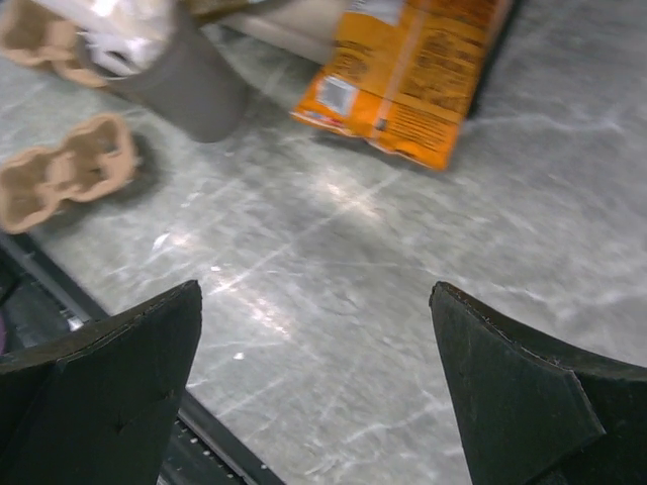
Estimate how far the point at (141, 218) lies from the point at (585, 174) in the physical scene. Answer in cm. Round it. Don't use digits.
Fifty-two centimetres.
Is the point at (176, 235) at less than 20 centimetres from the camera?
No.
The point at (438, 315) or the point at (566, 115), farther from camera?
The point at (566, 115).
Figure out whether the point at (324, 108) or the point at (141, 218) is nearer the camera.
The point at (324, 108).
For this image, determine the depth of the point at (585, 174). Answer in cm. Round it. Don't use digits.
Forty centimetres.
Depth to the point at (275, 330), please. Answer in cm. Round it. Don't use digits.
Forty-five centimetres.
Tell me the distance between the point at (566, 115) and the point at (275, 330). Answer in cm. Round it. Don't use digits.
Thirty-nine centimetres.
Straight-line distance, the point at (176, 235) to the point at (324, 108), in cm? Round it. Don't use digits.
Twenty-four centimetres.
